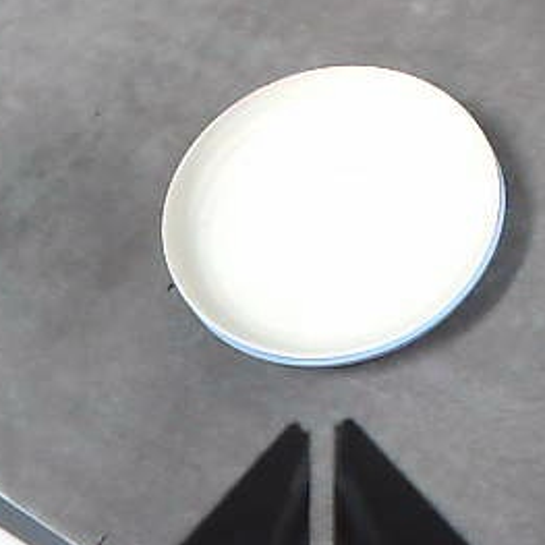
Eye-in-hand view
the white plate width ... 196 millimeters.
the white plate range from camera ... 559 millimeters.
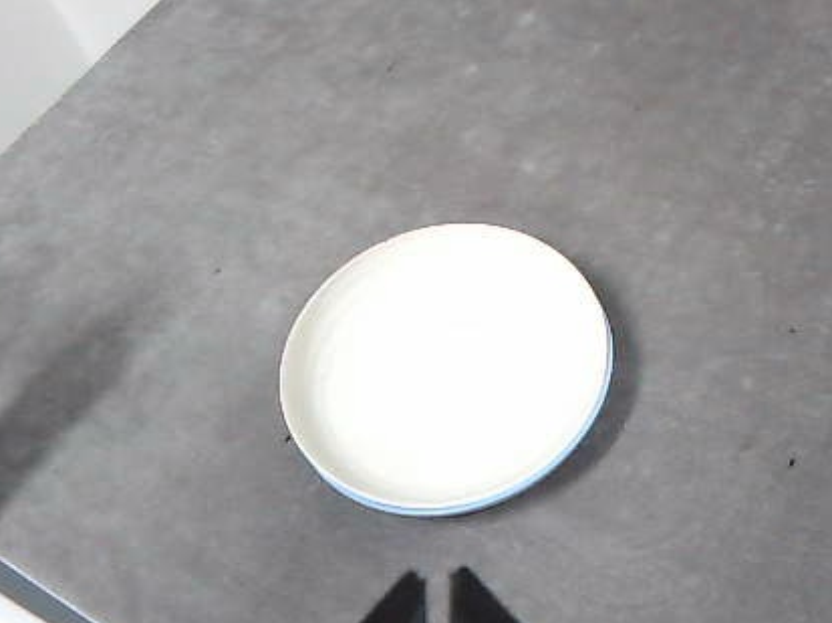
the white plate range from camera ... 560 millimeters.
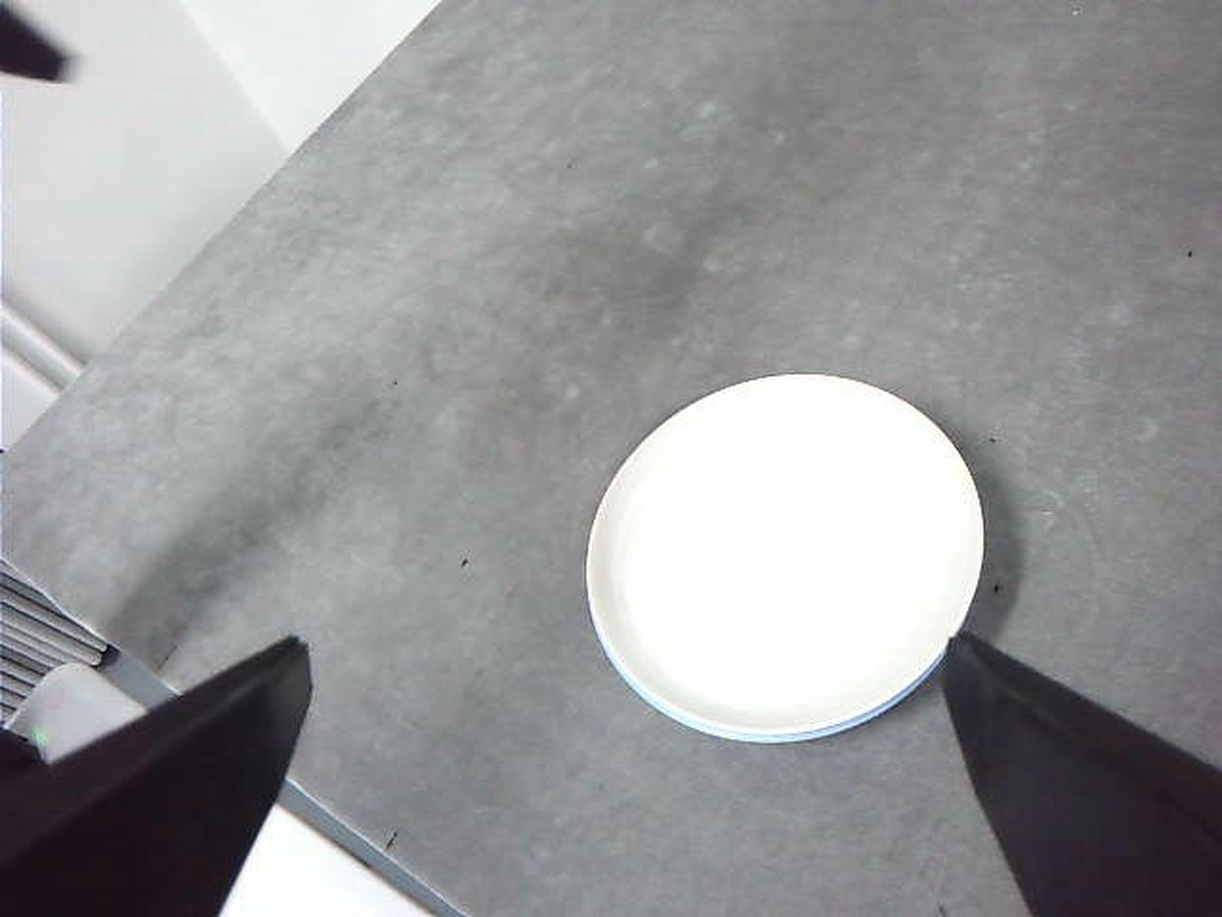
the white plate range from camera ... 459 millimeters.
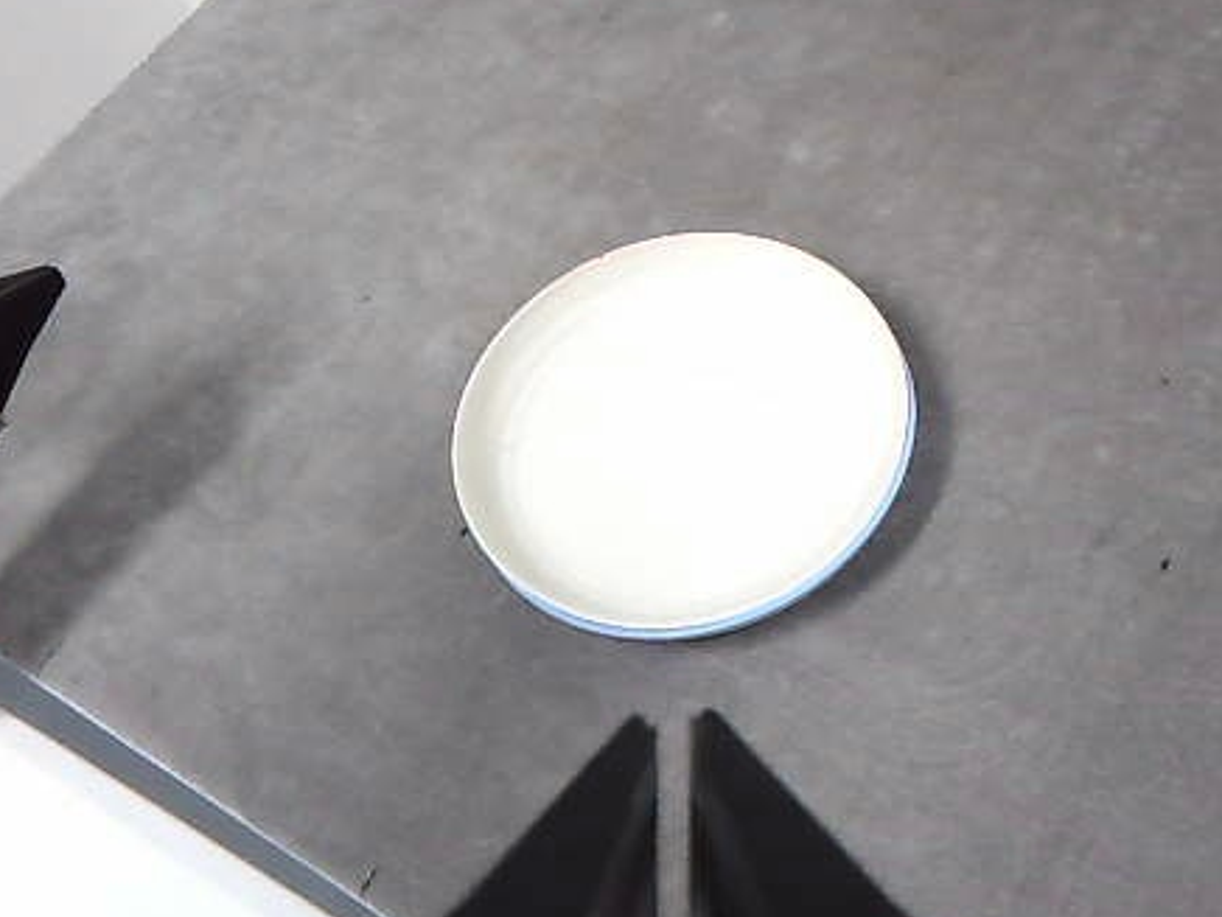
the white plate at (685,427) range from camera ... 559 millimeters.
